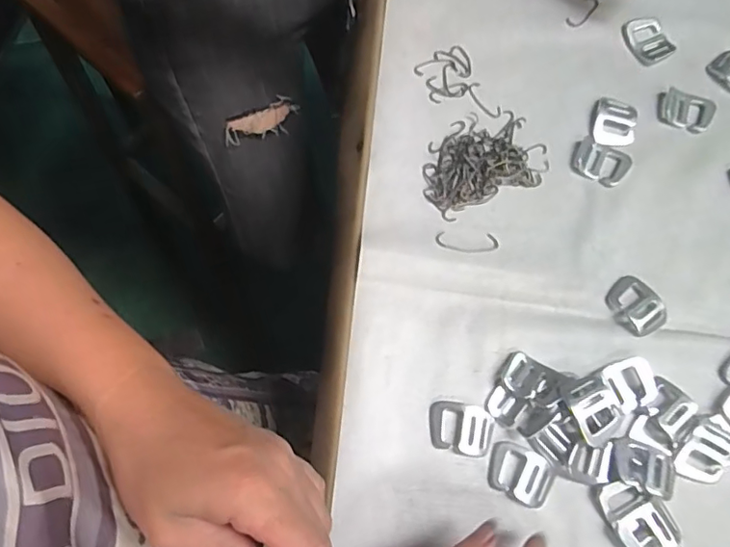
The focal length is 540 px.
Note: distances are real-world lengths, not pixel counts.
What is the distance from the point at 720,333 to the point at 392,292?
0.831ft

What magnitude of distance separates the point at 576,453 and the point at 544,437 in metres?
0.02

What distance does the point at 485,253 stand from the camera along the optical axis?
1.402 ft

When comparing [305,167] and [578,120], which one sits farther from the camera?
[305,167]

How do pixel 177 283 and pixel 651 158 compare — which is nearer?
pixel 651 158

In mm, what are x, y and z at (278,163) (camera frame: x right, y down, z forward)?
(-100, -126, 619)

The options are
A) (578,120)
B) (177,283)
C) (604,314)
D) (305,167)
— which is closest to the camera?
(604,314)

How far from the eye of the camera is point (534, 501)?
371mm

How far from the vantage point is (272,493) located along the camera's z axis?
8.55 inches

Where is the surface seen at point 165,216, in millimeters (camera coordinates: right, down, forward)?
(-445, -127, 1176)

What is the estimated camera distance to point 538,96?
1.553 ft

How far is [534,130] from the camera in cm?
46.5

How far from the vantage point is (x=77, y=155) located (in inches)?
46.97

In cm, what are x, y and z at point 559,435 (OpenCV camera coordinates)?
(13.8, 11.6, 38.6)

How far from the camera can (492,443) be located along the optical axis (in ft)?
1.26

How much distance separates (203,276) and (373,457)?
874mm

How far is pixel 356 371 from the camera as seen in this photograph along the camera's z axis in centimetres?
38.9

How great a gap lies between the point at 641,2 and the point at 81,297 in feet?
1.73

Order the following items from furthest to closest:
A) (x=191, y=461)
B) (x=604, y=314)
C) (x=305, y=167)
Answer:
1. (x=305, y=167)
2. (x=604, y=314)
3. (x=191, y=461)

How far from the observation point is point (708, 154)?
1.558 ft

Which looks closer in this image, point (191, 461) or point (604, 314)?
point (191, 461)

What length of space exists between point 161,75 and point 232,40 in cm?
9.1

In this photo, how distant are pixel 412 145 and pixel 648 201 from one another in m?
0.20
